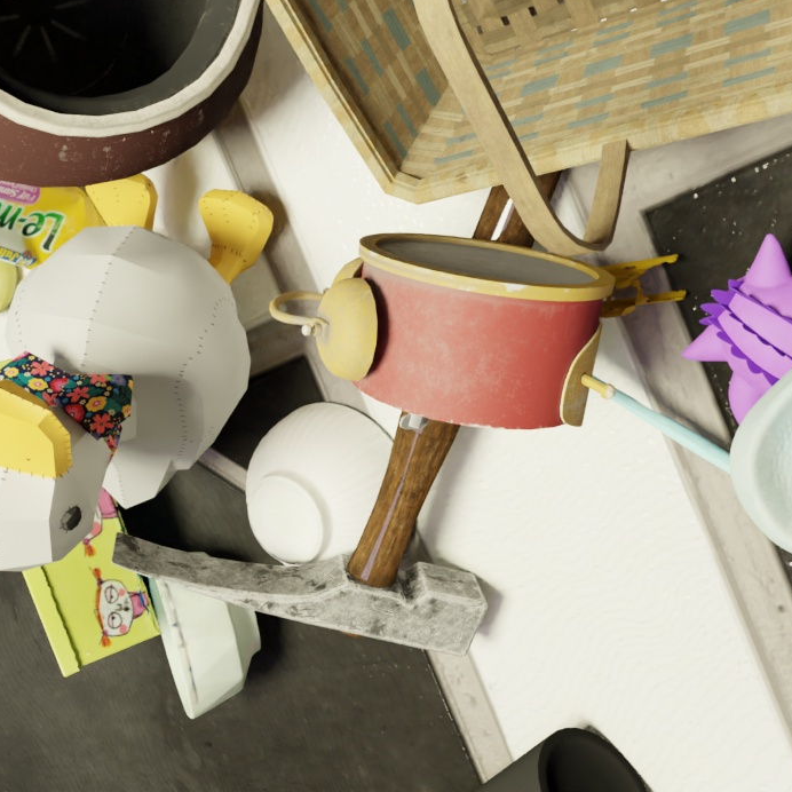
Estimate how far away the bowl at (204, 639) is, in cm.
73.9
